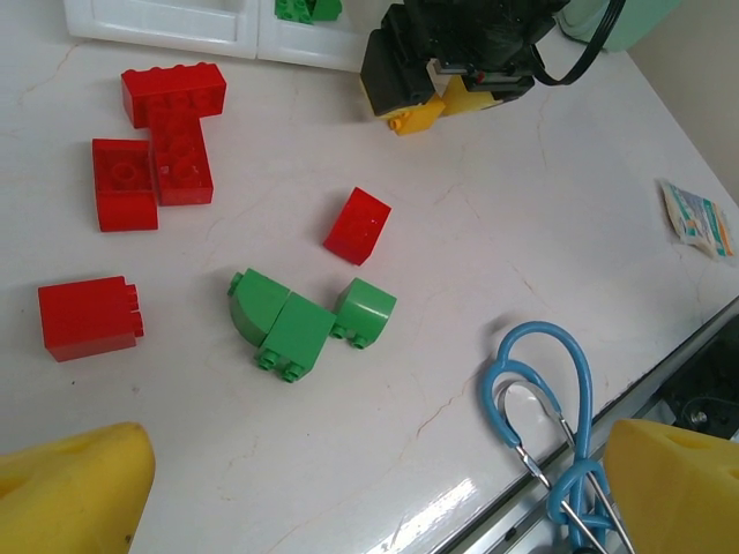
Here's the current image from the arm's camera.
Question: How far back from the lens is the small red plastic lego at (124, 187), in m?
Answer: 0.267m

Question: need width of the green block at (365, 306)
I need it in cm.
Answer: 3.4cm

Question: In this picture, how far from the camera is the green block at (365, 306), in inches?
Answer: 11.5in

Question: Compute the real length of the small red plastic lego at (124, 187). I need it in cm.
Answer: 5.7cm

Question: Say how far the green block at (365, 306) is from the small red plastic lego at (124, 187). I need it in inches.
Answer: 6.4in

